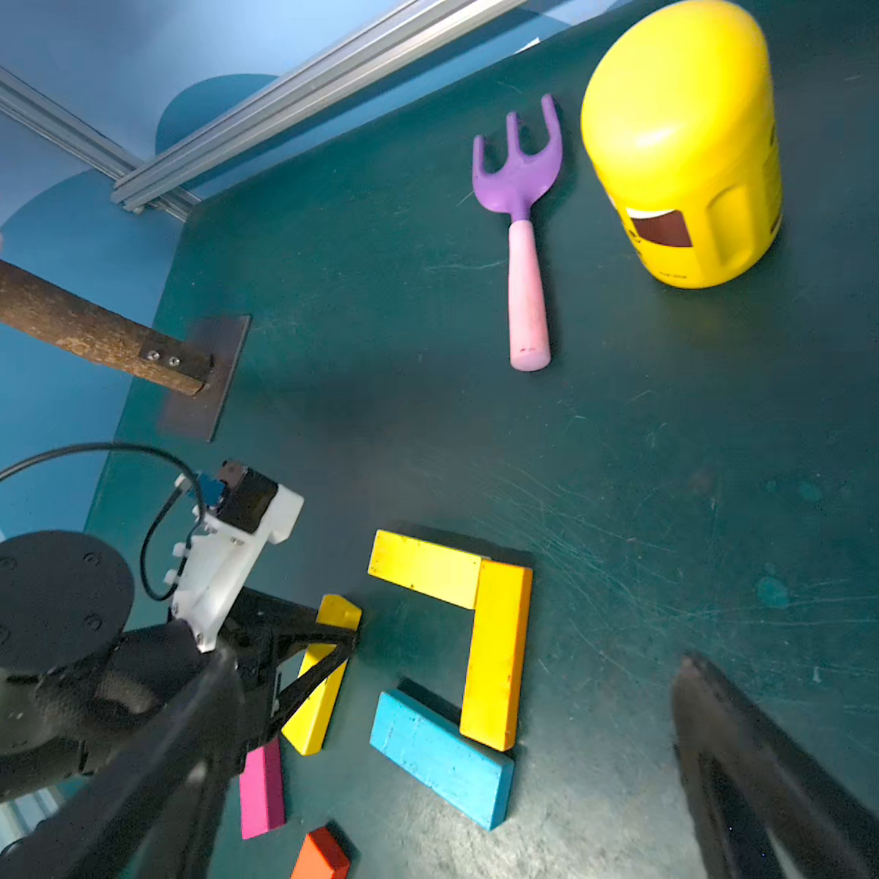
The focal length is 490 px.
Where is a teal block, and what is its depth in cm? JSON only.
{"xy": [462, 770], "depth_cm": 26.9}
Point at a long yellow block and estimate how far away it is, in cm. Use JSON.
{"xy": [438, 572], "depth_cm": 31.7}
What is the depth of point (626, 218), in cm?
24.6
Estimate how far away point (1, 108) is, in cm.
65.0
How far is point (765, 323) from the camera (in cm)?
25.9
